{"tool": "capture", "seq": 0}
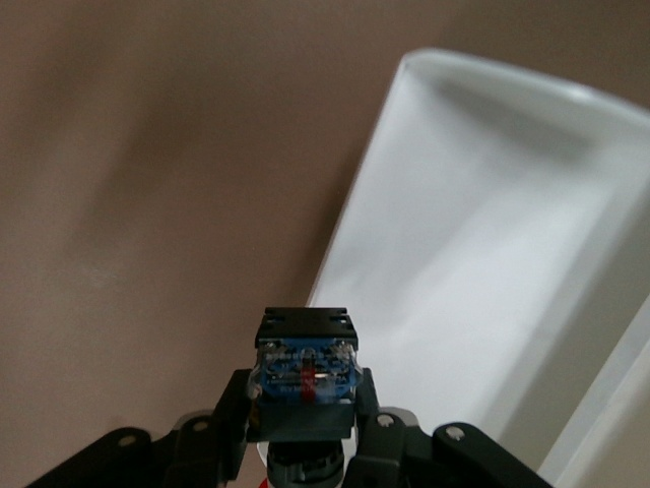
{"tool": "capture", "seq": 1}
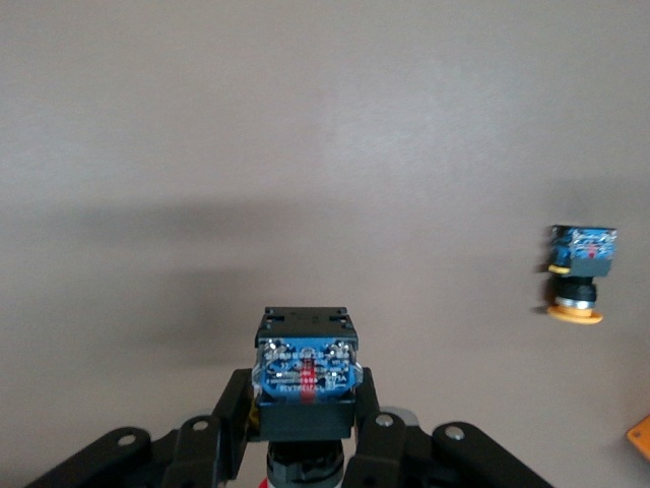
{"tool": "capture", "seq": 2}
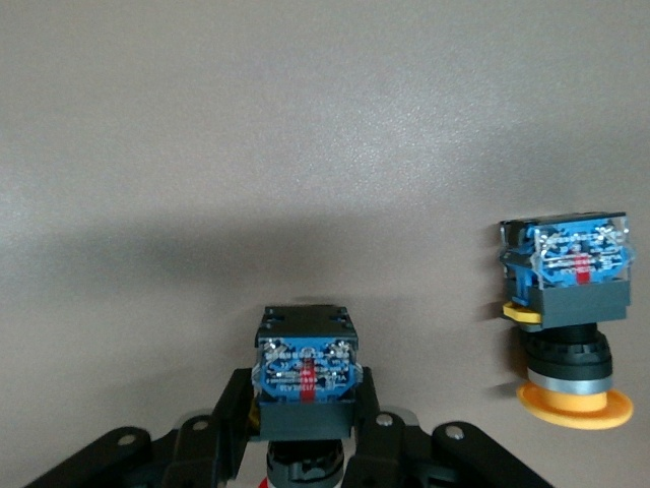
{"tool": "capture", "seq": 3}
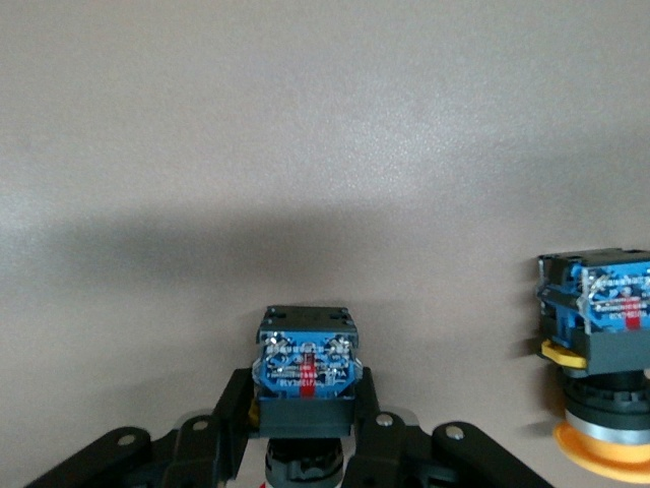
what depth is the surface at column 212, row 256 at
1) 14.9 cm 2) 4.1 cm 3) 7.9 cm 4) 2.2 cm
1)

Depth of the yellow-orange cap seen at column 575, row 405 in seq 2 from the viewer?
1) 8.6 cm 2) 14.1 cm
2)

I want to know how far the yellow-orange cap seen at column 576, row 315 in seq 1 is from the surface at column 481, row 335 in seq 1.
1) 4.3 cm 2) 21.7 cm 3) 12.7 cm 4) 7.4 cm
4)

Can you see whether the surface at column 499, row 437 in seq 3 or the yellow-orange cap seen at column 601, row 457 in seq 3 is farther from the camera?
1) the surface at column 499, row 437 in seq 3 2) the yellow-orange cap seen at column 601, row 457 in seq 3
1)

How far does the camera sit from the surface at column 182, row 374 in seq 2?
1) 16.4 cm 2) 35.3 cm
1)

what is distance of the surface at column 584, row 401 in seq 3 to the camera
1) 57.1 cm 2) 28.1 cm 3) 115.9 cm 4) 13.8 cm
4)

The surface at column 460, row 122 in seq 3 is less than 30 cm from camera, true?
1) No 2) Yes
2)

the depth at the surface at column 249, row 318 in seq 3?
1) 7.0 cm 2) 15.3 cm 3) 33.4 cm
2)

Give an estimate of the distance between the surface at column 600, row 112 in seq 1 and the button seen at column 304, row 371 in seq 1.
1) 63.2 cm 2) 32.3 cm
2)

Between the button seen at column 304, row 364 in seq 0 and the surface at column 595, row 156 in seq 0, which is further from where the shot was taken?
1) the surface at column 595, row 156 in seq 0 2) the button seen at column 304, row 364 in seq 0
1)

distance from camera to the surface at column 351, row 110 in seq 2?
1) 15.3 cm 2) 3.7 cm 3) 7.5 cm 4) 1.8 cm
1)

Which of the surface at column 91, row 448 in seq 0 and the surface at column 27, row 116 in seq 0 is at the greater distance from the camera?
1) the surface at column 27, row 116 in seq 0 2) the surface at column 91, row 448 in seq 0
1)

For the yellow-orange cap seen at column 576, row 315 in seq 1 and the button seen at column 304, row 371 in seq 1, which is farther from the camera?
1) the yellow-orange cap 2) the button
1)

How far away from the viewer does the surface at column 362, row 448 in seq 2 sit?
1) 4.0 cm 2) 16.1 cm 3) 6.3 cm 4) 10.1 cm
4)

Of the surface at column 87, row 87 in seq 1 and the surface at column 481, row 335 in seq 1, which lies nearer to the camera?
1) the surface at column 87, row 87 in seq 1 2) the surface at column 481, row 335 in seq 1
1)

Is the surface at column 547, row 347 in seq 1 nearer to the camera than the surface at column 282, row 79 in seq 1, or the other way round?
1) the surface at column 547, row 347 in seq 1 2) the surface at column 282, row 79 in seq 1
2)

